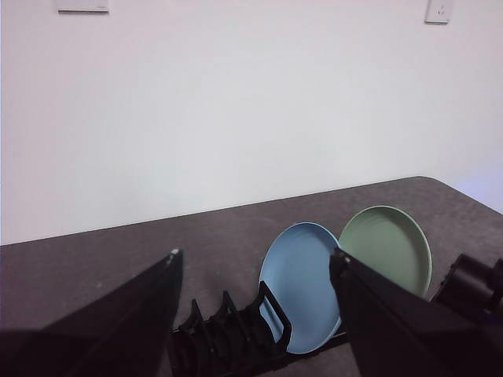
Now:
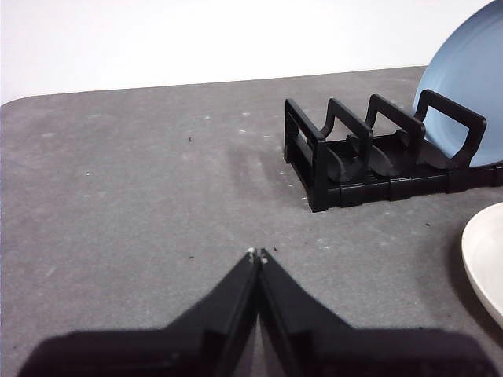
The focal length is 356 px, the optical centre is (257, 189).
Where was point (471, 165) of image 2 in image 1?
[287, 350]
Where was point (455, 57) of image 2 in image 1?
[283, 251]
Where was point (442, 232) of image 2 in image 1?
out of view
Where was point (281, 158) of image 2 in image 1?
hidden
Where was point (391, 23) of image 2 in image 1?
[258, 171]
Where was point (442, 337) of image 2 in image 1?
on the gripper
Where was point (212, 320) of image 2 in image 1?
on the gripper
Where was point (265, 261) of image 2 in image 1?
on the gripper
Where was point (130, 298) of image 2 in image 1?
out of view
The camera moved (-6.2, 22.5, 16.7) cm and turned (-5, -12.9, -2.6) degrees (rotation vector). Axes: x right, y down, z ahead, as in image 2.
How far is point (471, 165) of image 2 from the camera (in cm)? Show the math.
In image 1: (287, 350)
Lens distortion: small
With the camera's turn undone = (287, 350) rotated by (5, 12.9, 2.6) degrees = (361, 323)
Shift in y = 323 - 165 = 158 px
Pixels from centre = 323 - 189 = 134 px
Depth = (focal length · move down - pixels from centre · move ahead) / shift = (356 · 22.5 - 134 · 16.7) / 158 = (8010 - 2237.8) / 158 = 5772.2 / 158 = 36.5 cm
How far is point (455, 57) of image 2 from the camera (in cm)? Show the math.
In image 1: (283, 251)
Lens distortion: small
With the camera's turn undone = (283, 251) rotated by (5, 12.9, 2.6) degrees = (363, 224)
Shift in y = 224 - 57 = 167 px
Pixels from centre = 224 - 189 = 35 px
Depth = (focal length · move down - pixels from centre · move ahead) / shift = (356 · 22.5 - 35 · 16.7) / 167 = (8010 - 584.5) / 167 = 7425.5 / 167 = 44.5 cm
